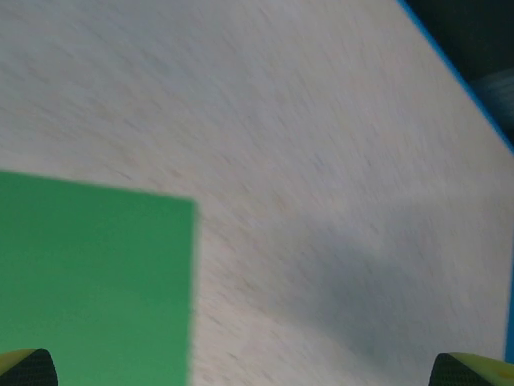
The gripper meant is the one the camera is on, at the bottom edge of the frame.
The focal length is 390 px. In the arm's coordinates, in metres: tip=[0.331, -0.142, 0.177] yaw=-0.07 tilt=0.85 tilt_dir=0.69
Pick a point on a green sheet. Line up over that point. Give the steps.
Green sheet: at (74, 270)
Going straight down, the gripper lands at: (59, 301)
Offset right in the image ~ 0.008 m
Offset up in the image ~ 0.018 m
Image right, in the arm's axes = (cos(yaw), sin(yaw)) = (cos(-0.07), sin(-0.07)) = (0.998, -0.070)
Image up, in the arm's axes = (-sin(yaw), cos(yaw)) = (0.070, 0.998)
Move = offset right * image right + offset up * image up = 0.008 * (0.998, -0.070) + 0.018 * (0.070, 0.998) = (0.009, 0.017) m
Goal = tip + move = (0.331, -0.142) + (0.009, 0.017) = (0.340, -0.125) m
Distance to move = sqrt(0.009**2 + 0.017**2) = 0.019 m
Lined up before moving (within 0.02 m)? 0.019 < 0.02, so yes
